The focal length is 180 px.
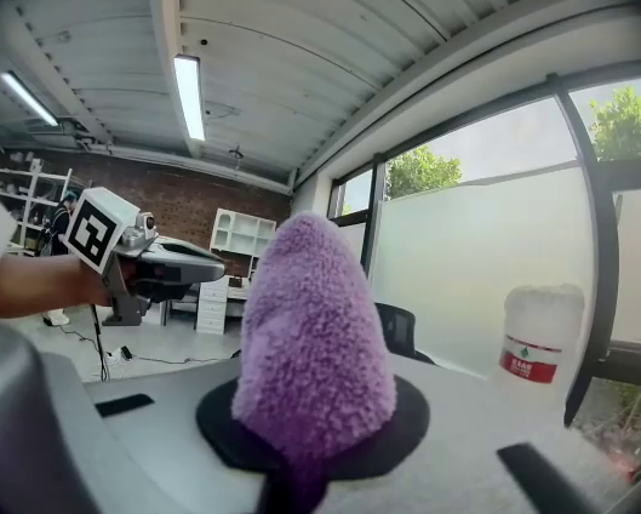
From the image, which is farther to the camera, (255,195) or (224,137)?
(255,195)

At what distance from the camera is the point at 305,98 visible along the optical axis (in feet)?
4.97

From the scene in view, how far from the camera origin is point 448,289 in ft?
3.58

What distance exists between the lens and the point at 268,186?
3144 millimetres

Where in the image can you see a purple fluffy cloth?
[315, 330]

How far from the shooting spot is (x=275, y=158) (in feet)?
9.19

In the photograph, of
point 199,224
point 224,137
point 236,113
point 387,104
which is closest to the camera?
point 387,104

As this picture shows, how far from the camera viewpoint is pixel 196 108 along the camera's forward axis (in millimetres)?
1235

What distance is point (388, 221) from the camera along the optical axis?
1.70 m

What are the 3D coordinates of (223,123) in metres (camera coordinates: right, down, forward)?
(-1.278, -1.773, 1.916)

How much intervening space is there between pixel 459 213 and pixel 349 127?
138.9 centimetres

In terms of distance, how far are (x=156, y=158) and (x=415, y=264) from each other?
12.255 feet

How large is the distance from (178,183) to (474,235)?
3.98 meters

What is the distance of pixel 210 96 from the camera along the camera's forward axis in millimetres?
1423

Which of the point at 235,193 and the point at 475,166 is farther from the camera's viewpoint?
the point at 235,193

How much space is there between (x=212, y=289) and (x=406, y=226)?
252.5cm

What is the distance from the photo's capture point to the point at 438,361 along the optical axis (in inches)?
41.27

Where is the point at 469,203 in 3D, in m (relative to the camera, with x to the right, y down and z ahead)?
(1.003, -0.357, 1.009)
